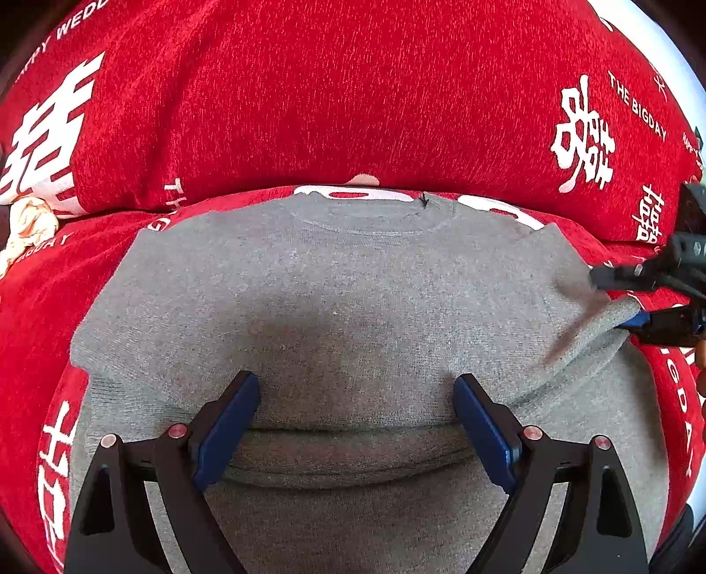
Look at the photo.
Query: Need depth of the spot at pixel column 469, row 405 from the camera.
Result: 9.3 cm
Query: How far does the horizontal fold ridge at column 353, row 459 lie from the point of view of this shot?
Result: 9.6 cm
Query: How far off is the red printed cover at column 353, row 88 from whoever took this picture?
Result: 21.4 cm
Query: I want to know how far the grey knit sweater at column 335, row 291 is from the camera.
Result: 15.8 cm
